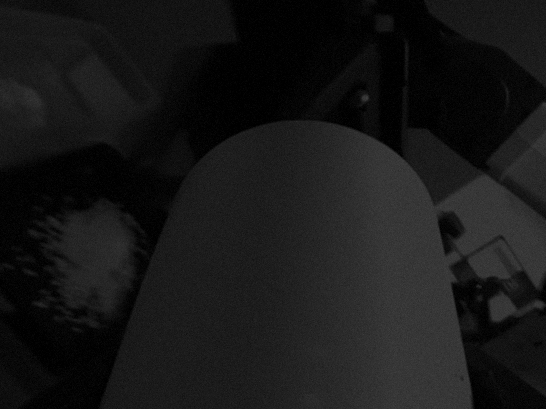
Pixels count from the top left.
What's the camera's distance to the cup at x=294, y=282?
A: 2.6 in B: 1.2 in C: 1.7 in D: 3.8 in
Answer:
A: 2.6 in
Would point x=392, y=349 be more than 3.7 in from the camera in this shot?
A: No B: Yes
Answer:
A: No
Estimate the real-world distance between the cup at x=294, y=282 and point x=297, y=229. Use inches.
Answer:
0.4 in
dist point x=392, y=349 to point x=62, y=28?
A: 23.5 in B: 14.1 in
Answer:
A: 23.5 in
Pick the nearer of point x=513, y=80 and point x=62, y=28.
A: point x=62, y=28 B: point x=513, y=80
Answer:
B: point x=513, y=80
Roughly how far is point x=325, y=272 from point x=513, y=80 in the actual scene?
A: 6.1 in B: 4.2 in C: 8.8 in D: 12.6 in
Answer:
C: 8.8 in
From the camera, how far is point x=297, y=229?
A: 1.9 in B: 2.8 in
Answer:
B: 2.8 in
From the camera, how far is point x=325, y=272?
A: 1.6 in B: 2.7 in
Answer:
B: 2.7 in
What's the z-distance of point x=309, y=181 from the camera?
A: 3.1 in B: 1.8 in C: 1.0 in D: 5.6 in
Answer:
A: 3.1 in
